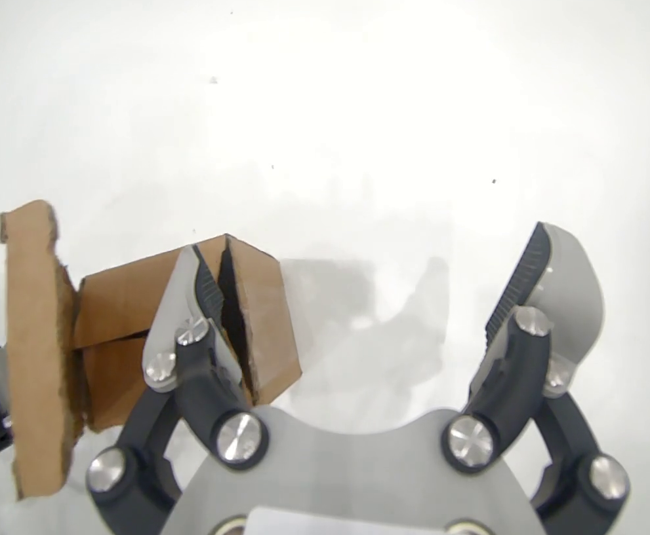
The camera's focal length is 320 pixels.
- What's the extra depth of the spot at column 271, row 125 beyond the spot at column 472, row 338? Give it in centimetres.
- Something like 4.8 centimetres.
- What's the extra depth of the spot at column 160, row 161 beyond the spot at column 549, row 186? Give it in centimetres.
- Something like 4.9 centimetres.
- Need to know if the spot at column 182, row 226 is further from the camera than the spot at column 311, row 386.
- Yes.
